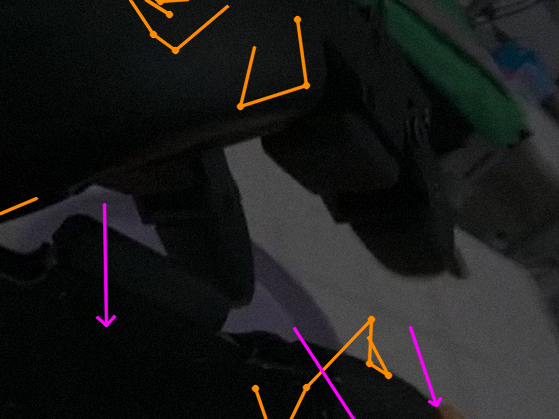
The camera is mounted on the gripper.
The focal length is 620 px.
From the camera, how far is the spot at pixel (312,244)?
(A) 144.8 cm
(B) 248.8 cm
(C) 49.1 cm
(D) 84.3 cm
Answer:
(C)
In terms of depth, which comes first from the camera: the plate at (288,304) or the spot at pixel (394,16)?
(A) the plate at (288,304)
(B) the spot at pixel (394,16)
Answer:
(A)
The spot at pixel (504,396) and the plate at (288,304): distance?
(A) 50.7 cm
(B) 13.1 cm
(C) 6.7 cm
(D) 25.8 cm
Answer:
(D)
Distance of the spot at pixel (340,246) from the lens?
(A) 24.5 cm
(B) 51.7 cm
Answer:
(B)
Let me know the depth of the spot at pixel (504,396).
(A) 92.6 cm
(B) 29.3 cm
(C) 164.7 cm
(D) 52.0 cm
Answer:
(D)
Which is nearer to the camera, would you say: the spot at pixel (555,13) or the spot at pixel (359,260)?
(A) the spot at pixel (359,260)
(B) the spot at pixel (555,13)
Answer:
(A)
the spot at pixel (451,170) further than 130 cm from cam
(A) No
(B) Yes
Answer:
(A)
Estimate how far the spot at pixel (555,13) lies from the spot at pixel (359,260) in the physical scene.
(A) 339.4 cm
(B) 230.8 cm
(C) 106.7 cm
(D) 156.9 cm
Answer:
(C)
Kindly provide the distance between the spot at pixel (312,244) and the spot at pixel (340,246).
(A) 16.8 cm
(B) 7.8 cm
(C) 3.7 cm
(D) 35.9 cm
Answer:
(C)
